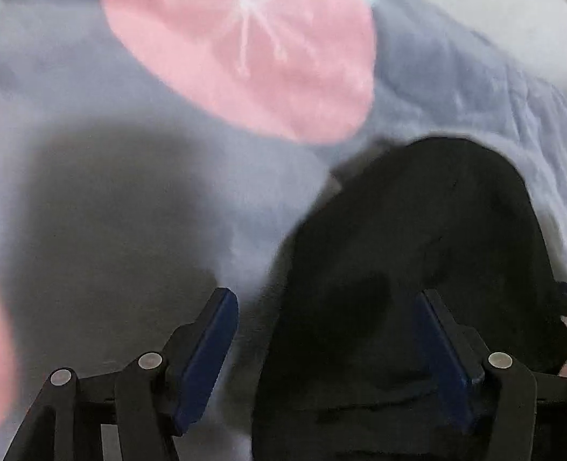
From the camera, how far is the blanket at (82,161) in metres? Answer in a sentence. Its depth is about 0.134 metres.
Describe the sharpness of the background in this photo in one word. Blurry
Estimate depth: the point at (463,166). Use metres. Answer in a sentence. It's about 0.179 metres away.
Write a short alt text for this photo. Gripper jaws over a dark item on patterned cloth
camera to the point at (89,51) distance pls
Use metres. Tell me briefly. Around 0.144 metres.
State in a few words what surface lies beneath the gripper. Grey fabric with pink shapes
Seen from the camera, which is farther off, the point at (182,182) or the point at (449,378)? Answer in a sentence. The farther one is the point at (182,182).
